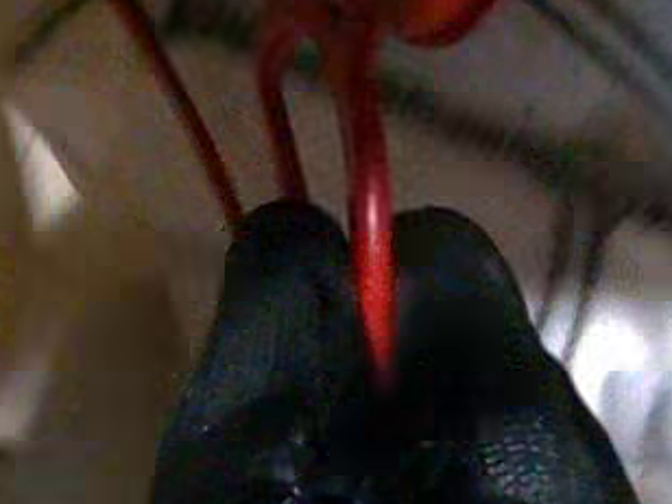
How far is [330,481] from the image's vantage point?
0.063 metres

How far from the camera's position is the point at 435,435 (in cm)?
6.4

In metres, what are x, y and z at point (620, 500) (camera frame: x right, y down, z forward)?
(0.020, 0.018, 0.064)

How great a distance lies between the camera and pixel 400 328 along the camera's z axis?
0.071 metres

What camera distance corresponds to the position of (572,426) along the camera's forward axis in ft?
0.215

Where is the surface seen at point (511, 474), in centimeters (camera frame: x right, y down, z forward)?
(1.2, 1.5, 6.1)

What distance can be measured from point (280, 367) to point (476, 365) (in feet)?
0.050

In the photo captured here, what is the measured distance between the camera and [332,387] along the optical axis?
65 mm

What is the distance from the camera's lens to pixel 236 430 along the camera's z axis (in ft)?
0.205

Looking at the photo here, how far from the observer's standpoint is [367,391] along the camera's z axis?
67 mm

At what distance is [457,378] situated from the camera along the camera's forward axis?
6.7 cm

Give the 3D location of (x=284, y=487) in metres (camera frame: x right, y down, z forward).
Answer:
(-0.004, 0.016, 0.060)

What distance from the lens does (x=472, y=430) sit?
0.206ft
